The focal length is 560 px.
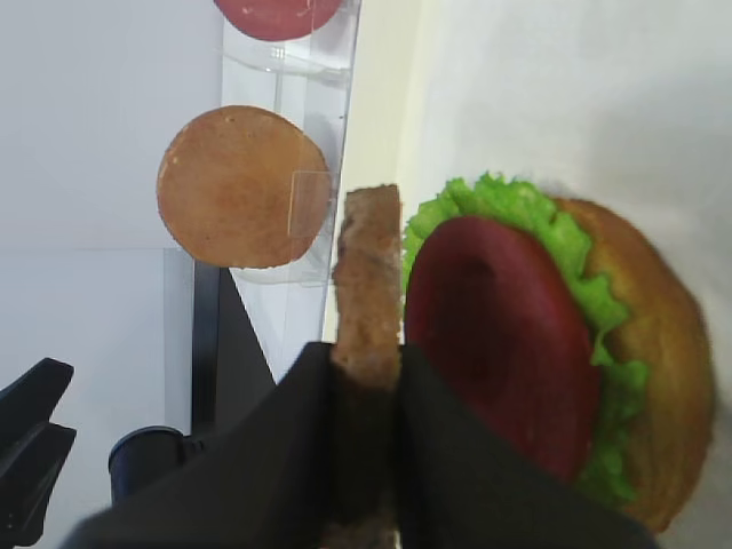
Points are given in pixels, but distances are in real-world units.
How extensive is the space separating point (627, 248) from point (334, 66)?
24.0cm

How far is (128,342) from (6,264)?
0.854 feet

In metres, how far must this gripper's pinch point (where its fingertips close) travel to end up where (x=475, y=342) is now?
0.042

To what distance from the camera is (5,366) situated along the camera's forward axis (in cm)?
100.9

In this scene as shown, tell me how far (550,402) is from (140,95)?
0.698 meters

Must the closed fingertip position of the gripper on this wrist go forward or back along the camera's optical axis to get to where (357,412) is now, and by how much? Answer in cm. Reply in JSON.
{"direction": "back", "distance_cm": 2.2}

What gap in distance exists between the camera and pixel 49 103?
2.195 ft

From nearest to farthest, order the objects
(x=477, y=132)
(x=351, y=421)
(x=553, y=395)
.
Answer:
(x=351, y=421) < (x=553, y=395) < (x=477, y=132)

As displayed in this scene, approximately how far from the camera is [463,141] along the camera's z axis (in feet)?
0.672

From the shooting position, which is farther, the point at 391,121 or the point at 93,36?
the point at 93,36

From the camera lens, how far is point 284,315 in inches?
18.28

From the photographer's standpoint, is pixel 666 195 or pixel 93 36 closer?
pixel 666 195

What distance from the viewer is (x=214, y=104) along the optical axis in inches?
28.56

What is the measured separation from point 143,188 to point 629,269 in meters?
0.709

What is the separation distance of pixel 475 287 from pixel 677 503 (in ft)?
0.215

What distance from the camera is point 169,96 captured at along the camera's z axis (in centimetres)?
70.8

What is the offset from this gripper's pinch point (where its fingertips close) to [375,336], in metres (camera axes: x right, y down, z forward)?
(0.002, -0.011, -0.020)

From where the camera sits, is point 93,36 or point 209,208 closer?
point 209,208

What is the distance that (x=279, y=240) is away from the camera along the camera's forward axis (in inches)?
12.99

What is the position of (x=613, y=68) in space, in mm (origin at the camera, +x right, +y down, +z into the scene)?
(61, -47, 141)

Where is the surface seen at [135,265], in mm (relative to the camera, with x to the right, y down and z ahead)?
(-445, 17, 1069)

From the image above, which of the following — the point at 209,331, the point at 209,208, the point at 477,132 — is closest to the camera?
the point at 477,132

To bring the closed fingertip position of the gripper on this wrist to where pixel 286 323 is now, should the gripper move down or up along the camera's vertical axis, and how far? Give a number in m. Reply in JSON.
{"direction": "down", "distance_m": 0.029}

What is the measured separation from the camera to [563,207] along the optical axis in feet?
0.440

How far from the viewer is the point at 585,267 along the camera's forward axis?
0.123 metres

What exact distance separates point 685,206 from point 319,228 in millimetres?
231

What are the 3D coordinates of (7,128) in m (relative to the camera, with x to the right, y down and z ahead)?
(-0.426, -0.151, 0.663)
